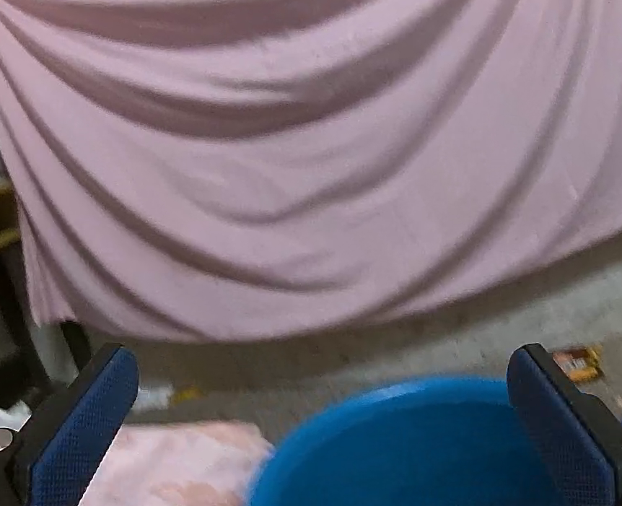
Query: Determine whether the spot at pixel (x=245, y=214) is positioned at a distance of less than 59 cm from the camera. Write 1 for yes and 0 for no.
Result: 0
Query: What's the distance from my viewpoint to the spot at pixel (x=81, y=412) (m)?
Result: ~0.08 m.
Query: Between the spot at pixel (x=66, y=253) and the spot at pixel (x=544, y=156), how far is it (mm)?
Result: ~1155 mm.
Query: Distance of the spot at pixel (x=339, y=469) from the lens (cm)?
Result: ~35 cm.
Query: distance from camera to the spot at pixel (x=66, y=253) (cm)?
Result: ~103 cm.
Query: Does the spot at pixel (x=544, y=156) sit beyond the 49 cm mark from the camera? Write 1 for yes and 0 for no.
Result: 1
